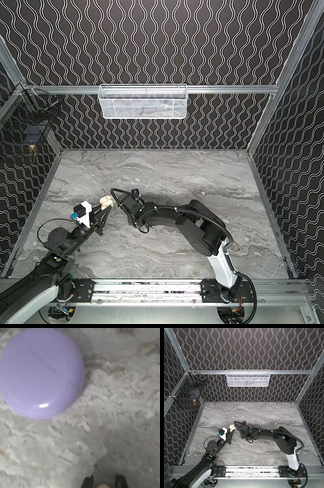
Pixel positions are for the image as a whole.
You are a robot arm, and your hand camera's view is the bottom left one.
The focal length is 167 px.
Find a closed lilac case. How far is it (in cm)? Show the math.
Pixel: (41, 372)
Edges: (8, 405), (72, 340)
Size in pixels = sqrt((72 - 8)^2 + (405 - 340)^2) = 91 px
Physical size ≈ 4.8 cm
Distance from the camera = focal length * physical size / size in pixels = 167 * 4.8 / 91 = 8.8 cm
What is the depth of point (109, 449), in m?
0.102
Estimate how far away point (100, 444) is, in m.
0.103
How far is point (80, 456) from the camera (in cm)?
10.3
